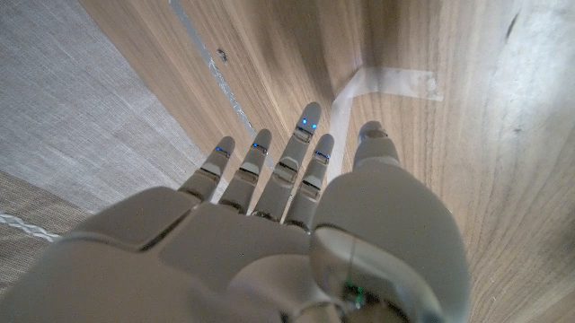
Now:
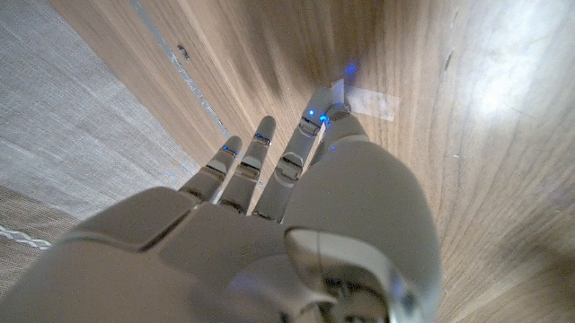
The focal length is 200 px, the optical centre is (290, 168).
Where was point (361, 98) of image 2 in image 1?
[408, 80]
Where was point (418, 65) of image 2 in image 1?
[475, 35]
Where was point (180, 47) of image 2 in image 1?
[219, 50]
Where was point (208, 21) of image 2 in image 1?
[252, 20]
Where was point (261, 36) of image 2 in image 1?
[306, 28]
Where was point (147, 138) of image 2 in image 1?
[174, 147]
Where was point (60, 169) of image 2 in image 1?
[97, 175]
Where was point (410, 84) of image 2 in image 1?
[464, 58]
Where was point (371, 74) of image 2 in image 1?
[421, 52]
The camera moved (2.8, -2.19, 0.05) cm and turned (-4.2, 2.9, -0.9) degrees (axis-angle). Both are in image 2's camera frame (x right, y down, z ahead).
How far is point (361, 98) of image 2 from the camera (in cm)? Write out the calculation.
In image 1: (408, 80)
Lens distortion: small, but non-square pixels can throw off triangulation
Depth ≈ 14.3 cm
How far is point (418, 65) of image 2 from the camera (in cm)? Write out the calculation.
In image 1: (475, 35)
Lens distortion: small, but non-square pixels can throw off triangulation
Depth ≈ 11.0 cm
